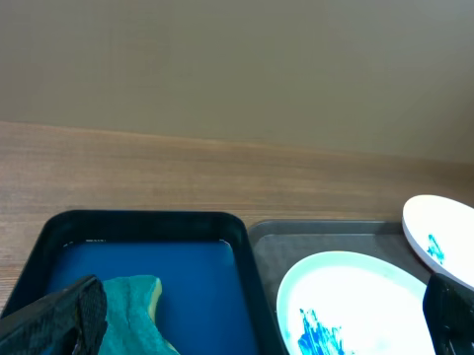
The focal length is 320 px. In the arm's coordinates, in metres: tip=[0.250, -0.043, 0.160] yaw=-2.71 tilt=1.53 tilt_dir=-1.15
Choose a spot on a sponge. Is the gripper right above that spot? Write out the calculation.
Sponge: pixel (131, 305)
Where the gripper would land: below the picture
Offset right in the picture ≈ -0.073 m
Offset up in the picture ≈ 0.101 m
Picture right, in the arm's axes = (cos(yaw), sin(yaw)) = (cos(-2.71), sin(-2.71)) = (-0.908, -0.418)
Picture up, in the arm's axes = (-sin(yaw), cos(yaw)) = (0.418, -0.908)
Move = offset right × picture right + offset up × picture up = -0.073 × (-0.908, -0.418) + 0.101 × (0.418, -0.908) = (0.109, -0.061) m
Goal = tip + move = (0.250, -0.043) + (0.109, -0.061) = (0.359, -0.104) m
Distance to move = √(0.109² + (-0.061)²) = 0.125 m
Lined up (within 0.02 m)? 0.125 ≥ 0.02, so no
